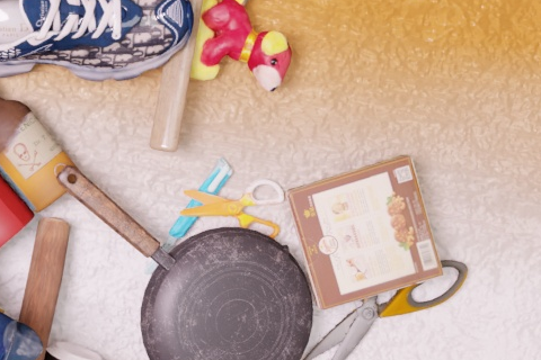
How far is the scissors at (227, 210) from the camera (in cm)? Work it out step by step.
Edge pixels: (181, 210), (278, 234)
Physical size across the view ≈ 11.3 cm
Size in pixels = √((278 − 181)² + (234 − 210)²) = 100 px
Focal length ≈ 1030 px
Distance from the camera = focal length × physical size ÷ size in pixels = 1030 × 11.3 ÷ 100 = 116.4 cm
